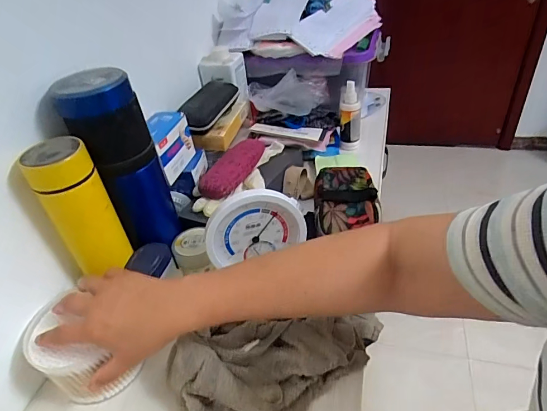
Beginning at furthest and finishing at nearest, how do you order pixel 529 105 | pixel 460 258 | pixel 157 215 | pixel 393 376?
pixel 529 105 > pixel 393 376 > pixel 157 215 > pixel 460 258

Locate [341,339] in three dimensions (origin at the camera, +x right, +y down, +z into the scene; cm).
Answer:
(7.4, 14.4, 40.5)

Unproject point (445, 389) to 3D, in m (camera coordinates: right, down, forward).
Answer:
(0.509, 0.545, 1.117)

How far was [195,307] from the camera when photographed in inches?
13.37

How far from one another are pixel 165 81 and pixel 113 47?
178 millimetres

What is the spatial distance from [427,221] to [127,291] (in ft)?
0.960

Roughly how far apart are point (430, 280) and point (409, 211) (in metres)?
2.372

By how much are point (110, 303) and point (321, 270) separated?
20.6 centimetres

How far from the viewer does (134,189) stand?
47.0 centimetres

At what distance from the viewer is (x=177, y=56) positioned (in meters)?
1.144

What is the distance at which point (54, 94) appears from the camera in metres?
0.381

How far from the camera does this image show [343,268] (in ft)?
1.132

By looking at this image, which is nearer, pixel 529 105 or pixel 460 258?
pixel 460 258

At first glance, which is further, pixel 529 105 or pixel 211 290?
pixel 529 105

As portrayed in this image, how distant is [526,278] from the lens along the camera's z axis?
0.827 ft

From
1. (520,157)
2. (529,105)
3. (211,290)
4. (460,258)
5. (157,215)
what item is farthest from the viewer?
(520,157)

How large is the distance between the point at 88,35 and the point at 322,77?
32.01 inches

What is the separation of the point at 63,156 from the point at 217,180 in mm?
229

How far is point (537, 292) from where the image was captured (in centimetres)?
25.1

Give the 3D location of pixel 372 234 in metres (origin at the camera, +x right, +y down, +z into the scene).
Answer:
(0.094, 0.028, 0.356)

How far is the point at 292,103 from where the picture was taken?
0.757m

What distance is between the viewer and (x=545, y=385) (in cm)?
23.6

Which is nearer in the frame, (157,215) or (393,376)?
(157,215)
